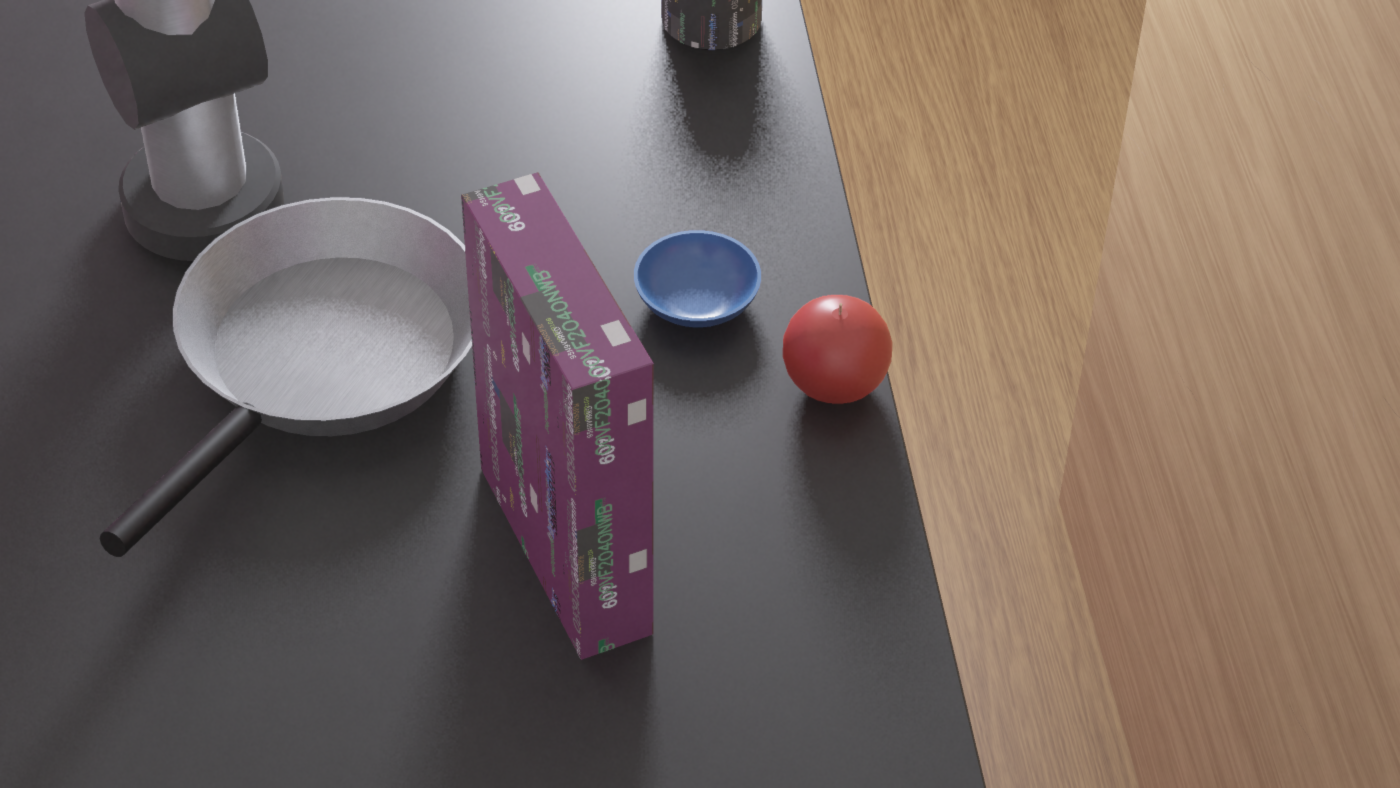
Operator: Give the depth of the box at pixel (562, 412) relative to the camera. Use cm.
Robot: 171
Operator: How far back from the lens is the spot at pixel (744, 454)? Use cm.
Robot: 201
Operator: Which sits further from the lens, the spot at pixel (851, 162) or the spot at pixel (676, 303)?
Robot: spot at pixel (851, 162)
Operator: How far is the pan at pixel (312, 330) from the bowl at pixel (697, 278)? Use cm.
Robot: 31
